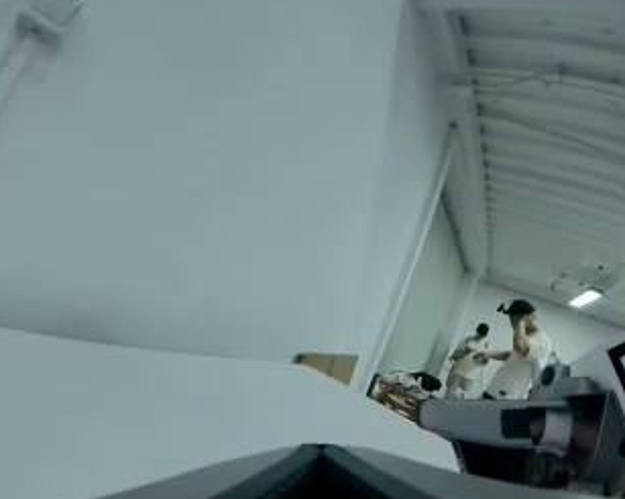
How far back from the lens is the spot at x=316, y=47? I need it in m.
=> 0.87 metres
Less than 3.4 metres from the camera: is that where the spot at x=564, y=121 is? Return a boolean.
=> true
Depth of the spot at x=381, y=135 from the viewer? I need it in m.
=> 1.32 metres
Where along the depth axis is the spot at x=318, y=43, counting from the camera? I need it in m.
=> 0.87 metres
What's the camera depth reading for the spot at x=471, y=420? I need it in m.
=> 0.17 metres
